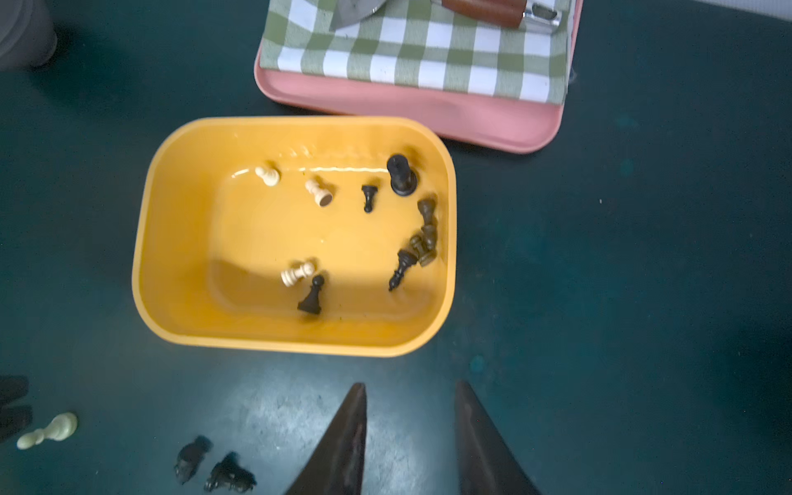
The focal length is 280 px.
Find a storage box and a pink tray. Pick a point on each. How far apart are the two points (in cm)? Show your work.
Storage box: at (170, 256), depth ≈ 23.6 cm
Pink tray: at (386, 105), depth ≈ 28.2 cm
Difference in the image plane ≈ 23.0 cm
Depth difference = 28.2 − 23.6 = 4.6 cm
Distance = √(difference in the image plane² + depth difference²) = √(23.0² + 4.6²) = 23.5 cm
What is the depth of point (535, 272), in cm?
25.8
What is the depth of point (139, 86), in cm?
32.0
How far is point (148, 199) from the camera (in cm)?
22.0
